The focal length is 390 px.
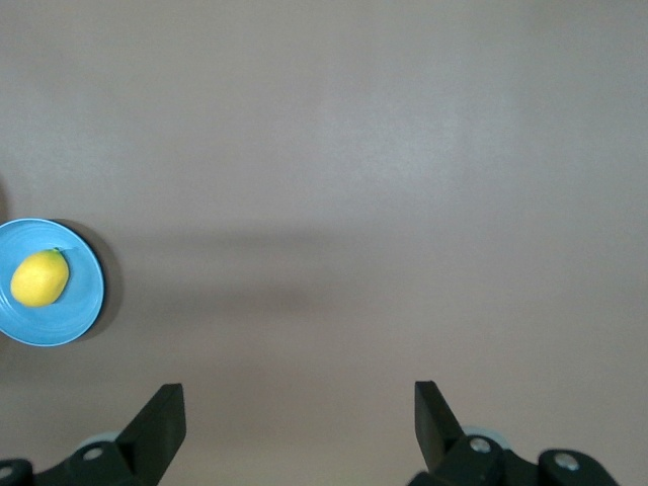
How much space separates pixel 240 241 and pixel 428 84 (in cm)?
35.3

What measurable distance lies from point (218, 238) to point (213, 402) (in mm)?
267

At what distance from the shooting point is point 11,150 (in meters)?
0.58

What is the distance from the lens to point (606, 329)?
0.59 metres

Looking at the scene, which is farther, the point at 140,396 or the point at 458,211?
the point at 140,396

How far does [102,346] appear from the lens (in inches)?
24.47

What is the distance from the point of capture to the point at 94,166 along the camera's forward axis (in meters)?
0.58

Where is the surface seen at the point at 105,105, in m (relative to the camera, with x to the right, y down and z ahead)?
(-0.322, -0.203, 0.568)

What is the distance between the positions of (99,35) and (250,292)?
42.8 centimetres

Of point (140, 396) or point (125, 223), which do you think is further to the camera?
point (140, 396)

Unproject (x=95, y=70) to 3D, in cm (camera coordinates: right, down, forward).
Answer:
(-33.4, -25.2, 56.1)

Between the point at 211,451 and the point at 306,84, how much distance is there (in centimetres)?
59.6

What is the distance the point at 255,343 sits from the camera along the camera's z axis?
612 millimetres

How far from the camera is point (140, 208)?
0.59 meters

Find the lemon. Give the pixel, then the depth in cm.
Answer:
[39,278], 54.6 cm

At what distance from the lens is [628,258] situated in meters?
0.57

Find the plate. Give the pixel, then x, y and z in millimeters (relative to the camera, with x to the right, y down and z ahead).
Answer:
[81, 304], at (-379, 92, 601)

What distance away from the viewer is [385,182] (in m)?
0.57

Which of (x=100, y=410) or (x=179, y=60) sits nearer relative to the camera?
(x=179, y=60)
